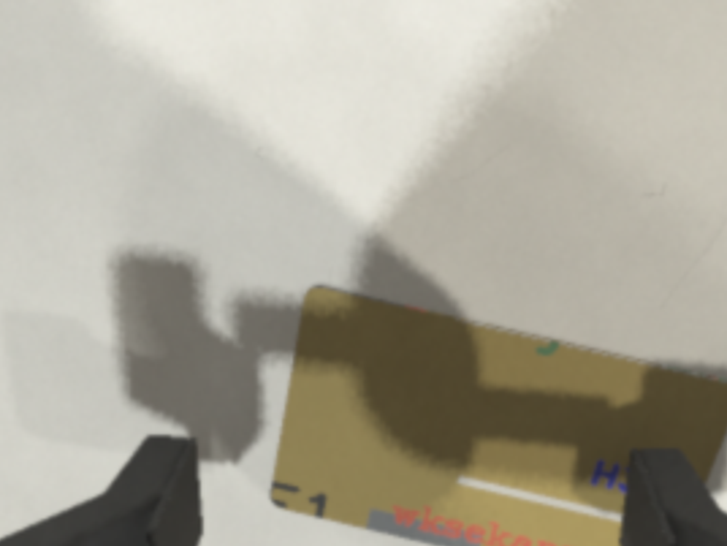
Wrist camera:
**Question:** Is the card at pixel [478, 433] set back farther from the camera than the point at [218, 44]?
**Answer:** Yes

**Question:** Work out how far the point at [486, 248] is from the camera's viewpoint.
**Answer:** 15.0 centimeters

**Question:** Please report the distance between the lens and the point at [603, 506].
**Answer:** 16.8 centimeters

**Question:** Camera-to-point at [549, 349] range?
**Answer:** 15.5 centimeters

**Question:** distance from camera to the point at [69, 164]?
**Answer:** 15.7 centimeters

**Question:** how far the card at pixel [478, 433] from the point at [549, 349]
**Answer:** 2.4 centimeters

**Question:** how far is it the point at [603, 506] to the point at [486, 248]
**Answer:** 6.1 centimeters

